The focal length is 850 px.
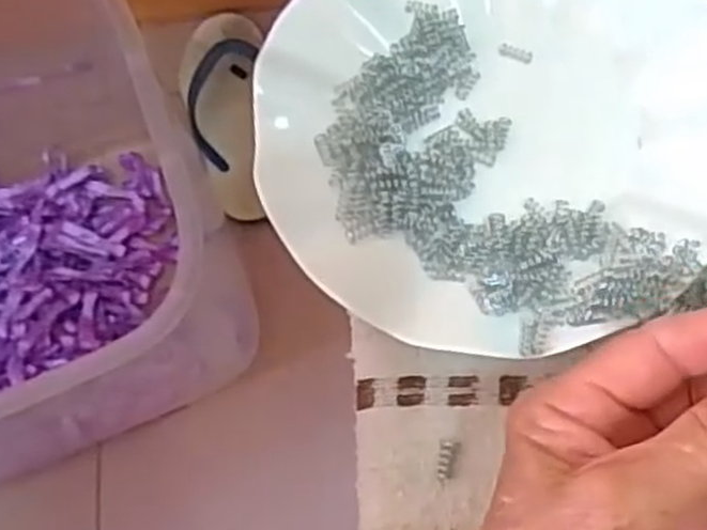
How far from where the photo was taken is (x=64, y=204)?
907 millimetres

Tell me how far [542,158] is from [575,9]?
0.067 m

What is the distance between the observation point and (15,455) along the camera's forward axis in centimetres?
83.5

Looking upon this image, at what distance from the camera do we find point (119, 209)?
90.4cm

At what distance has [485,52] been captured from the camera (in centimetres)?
34.2

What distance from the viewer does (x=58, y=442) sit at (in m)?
0.855

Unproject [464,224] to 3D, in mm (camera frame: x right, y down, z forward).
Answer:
(44, -15, 318)

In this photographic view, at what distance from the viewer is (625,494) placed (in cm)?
20.8

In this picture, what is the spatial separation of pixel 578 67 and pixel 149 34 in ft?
2.454

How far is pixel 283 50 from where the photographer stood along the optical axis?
342 mm

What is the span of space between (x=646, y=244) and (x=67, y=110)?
31.73 inches

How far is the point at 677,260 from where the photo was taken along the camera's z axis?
0.280m

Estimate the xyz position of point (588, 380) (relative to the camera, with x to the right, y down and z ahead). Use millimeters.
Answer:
(71, 35, 244)

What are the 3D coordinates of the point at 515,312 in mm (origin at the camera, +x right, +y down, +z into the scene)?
(58, 17, 294)

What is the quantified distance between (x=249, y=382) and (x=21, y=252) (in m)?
0.238

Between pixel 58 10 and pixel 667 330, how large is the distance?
82.0 cm

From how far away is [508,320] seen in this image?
0.294m
